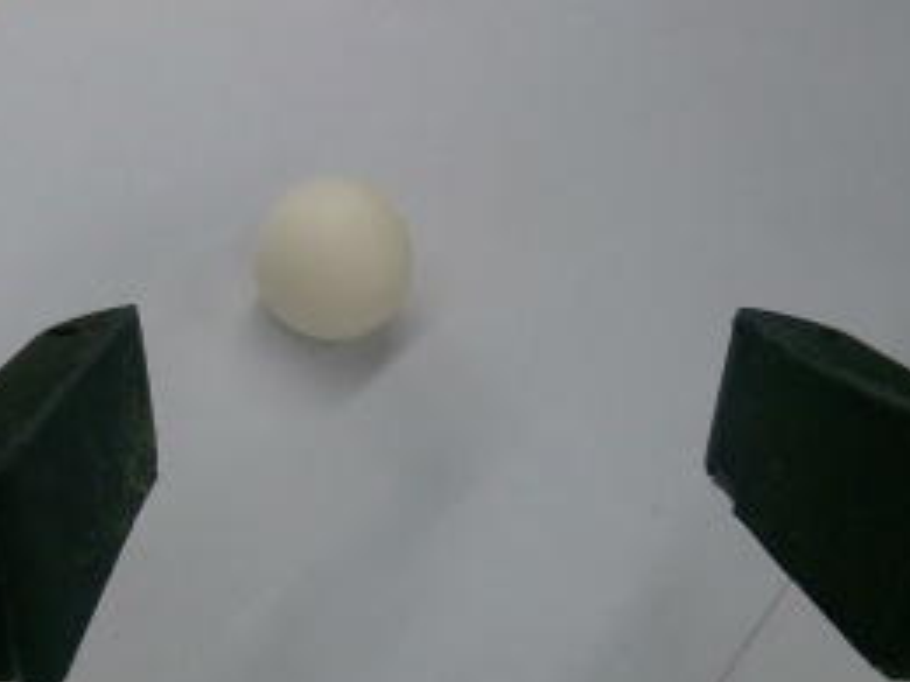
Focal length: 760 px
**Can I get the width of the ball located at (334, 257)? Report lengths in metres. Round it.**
My estimate is 0.04 m.

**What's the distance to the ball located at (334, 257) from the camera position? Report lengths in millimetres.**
It's 175 mm away.

